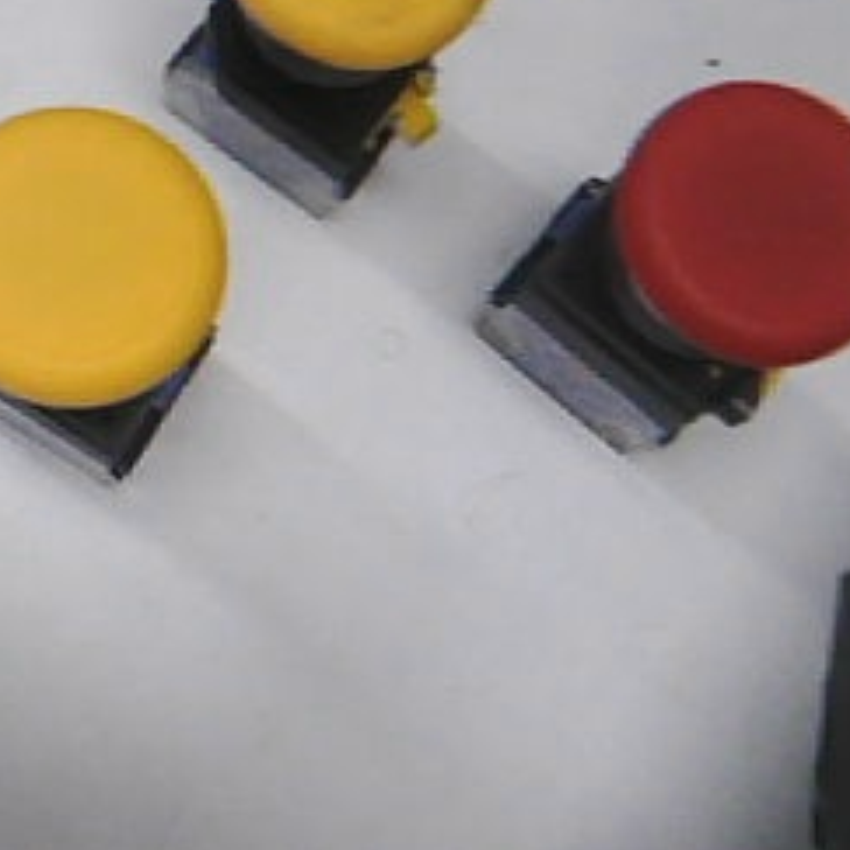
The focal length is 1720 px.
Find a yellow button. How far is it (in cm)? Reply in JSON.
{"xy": [71, 236], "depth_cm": 21.5}
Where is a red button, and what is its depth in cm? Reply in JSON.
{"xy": [753, 204], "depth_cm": 22.7}
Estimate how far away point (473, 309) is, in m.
0.299
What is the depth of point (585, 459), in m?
0.295
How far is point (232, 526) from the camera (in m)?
0.286
